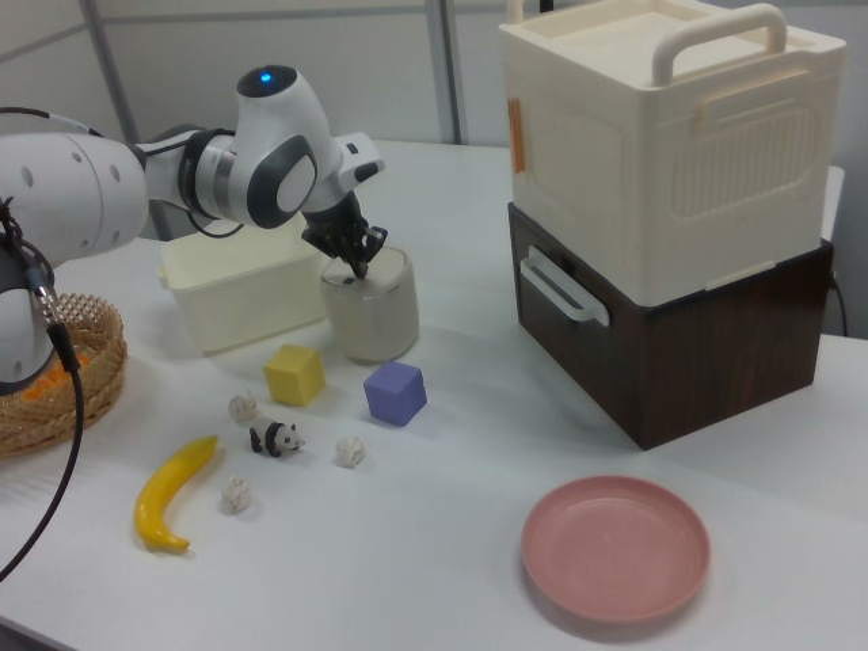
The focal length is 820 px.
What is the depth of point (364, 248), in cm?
116.4
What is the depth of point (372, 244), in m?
1.12
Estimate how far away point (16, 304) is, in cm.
58.3
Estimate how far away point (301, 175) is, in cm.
93.1
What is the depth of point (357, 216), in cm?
109.1
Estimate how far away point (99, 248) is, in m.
0.72
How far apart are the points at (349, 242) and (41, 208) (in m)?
0.51
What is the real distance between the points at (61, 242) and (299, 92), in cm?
34.2
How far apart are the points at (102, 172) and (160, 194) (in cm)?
23.3
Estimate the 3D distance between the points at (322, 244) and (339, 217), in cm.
10.5
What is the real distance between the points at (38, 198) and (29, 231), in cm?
2.7
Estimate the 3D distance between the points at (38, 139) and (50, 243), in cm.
8.8
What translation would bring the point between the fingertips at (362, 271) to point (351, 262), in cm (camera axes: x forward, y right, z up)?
-3.2, -1.3, 1.2
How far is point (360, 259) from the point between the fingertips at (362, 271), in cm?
4.6
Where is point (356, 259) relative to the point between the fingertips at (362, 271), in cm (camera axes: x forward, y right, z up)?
-4.8, -0.5, 1.4
